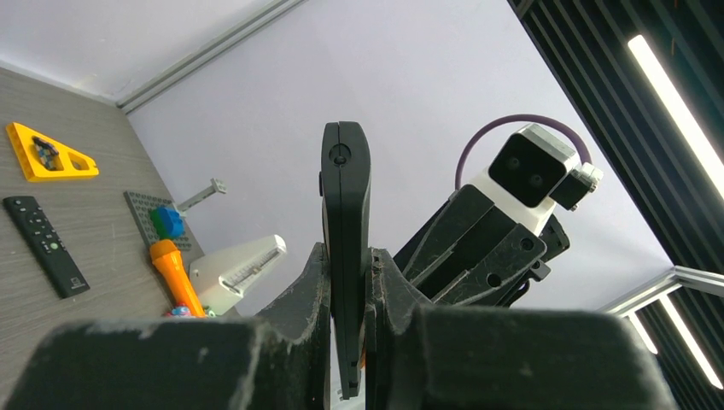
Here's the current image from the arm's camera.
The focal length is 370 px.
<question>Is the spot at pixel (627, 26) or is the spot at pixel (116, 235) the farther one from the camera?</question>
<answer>spot at pixel (627, 26)</answer>
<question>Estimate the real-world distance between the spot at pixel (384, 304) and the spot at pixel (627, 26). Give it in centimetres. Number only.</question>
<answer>270.7</answer>
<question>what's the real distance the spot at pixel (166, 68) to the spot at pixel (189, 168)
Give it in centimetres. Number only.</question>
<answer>24.5</answer>
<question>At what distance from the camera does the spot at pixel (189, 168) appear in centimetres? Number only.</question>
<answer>91.1</answer>
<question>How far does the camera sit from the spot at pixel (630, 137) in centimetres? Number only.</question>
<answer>247.6</answer>
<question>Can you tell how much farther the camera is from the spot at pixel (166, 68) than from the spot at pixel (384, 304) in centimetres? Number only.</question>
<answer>79.9</answer>
